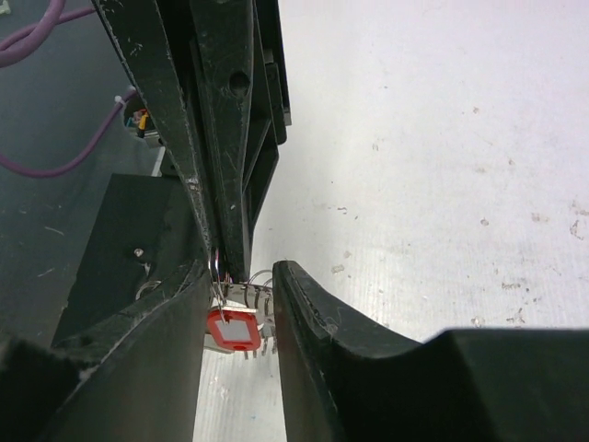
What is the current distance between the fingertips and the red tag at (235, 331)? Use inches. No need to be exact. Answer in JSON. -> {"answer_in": 2}
